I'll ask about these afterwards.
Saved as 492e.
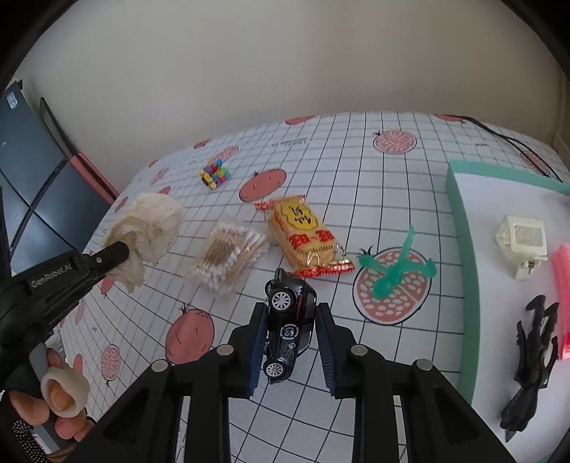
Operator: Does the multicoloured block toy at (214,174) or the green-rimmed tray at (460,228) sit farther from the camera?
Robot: multicoloured block toy
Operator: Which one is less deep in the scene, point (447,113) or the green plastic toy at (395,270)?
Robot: green plastic toy at (395,270)
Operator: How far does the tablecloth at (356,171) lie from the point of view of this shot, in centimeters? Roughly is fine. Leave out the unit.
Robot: 25
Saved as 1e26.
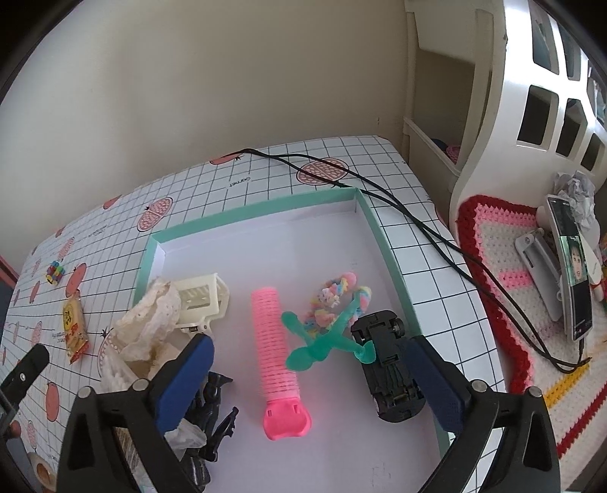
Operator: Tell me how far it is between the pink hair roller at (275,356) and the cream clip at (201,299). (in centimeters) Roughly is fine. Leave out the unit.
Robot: 8
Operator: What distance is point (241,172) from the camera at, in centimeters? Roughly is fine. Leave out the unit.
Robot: 32
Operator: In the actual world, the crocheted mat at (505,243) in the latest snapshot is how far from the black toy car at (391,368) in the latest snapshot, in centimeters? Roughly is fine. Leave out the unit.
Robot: 21
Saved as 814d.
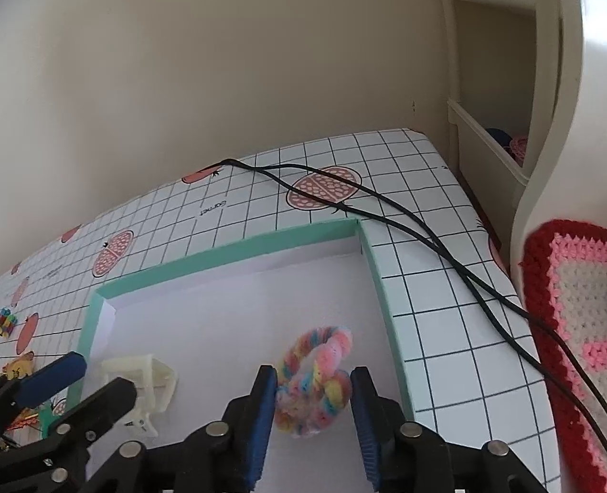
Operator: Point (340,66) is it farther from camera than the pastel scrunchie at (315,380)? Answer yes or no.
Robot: yes
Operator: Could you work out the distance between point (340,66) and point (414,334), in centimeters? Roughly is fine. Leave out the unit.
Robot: 35
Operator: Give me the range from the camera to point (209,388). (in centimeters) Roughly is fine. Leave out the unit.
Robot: 16
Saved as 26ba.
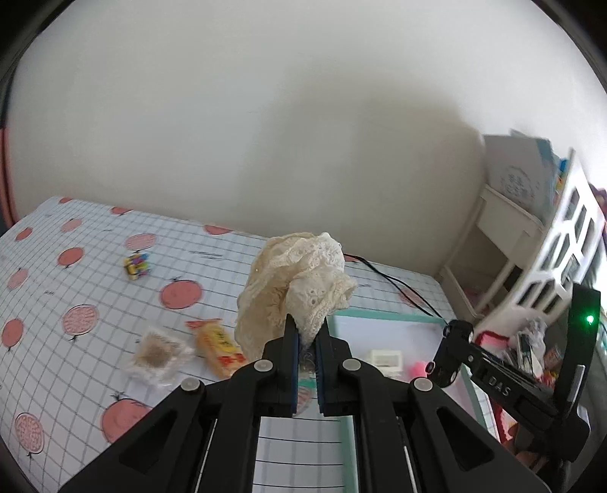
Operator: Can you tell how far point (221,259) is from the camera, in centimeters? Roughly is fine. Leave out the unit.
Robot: 42
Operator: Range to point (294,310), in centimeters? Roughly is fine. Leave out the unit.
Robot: 11
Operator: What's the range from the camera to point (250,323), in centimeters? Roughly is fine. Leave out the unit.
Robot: 13
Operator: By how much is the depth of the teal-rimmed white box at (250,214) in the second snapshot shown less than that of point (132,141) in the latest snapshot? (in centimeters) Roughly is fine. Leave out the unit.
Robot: 21
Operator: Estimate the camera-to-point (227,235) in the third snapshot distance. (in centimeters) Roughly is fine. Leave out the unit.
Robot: 26
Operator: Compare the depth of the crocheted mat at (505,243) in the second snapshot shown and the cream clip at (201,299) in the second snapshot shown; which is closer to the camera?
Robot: cream clip
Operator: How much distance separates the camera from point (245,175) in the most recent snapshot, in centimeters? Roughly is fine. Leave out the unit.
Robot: 51
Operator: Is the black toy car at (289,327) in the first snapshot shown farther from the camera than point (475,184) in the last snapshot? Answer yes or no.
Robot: no
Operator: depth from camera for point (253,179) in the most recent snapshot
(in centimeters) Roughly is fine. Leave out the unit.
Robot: 52
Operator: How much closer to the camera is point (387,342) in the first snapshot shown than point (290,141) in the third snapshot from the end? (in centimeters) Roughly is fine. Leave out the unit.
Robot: 29
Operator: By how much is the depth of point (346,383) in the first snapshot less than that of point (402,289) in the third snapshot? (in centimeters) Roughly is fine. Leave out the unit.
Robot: 11
